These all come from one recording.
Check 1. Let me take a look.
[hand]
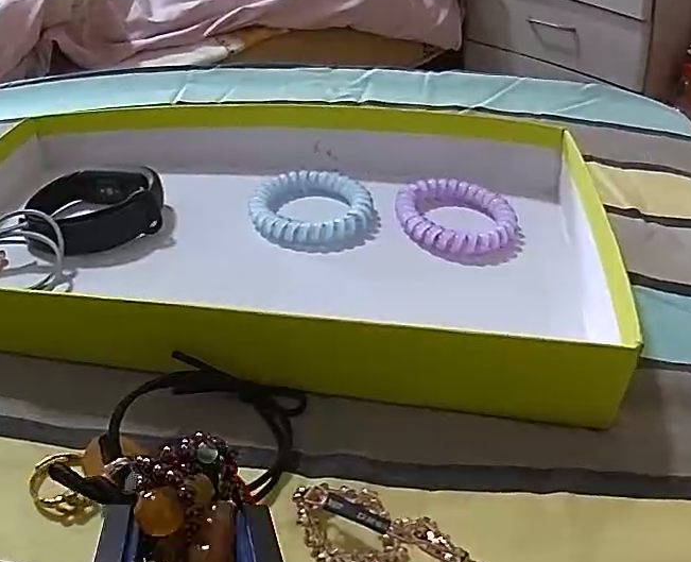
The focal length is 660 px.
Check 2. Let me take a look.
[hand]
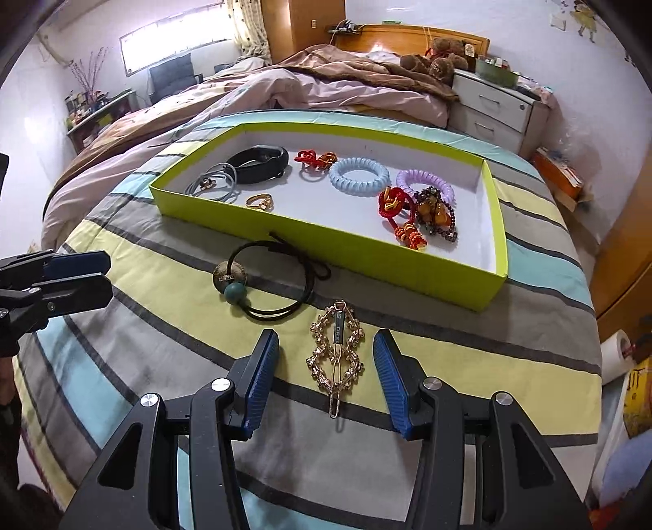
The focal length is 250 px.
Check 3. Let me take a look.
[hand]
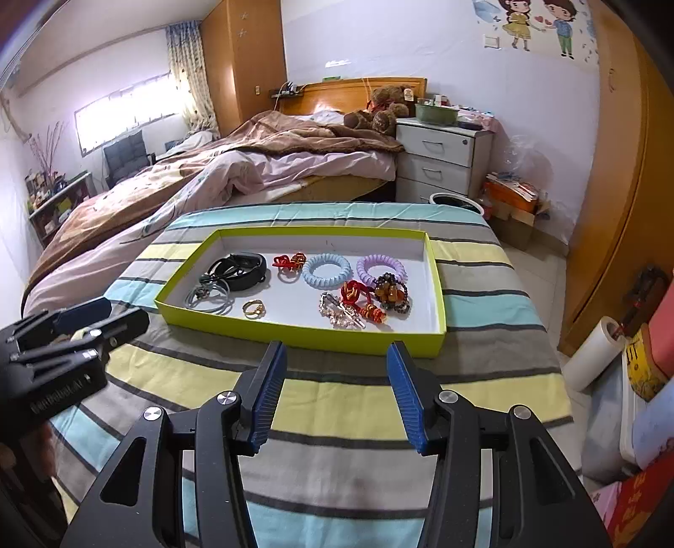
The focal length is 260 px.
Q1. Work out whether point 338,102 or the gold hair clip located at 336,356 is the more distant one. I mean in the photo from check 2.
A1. Point 338,102

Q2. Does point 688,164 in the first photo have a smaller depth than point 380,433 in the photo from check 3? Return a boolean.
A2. False

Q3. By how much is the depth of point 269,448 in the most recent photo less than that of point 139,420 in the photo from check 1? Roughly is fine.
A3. 0.04 metres

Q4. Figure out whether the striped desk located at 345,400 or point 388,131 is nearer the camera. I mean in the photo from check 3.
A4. The striped desk located at 345,400

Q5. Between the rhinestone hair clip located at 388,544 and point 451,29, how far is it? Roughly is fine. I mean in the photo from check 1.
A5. 1.18 metres

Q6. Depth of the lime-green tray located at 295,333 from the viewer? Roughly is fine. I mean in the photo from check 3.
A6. 0.20 metres

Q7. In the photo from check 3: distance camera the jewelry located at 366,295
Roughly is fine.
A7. 0.26 metres

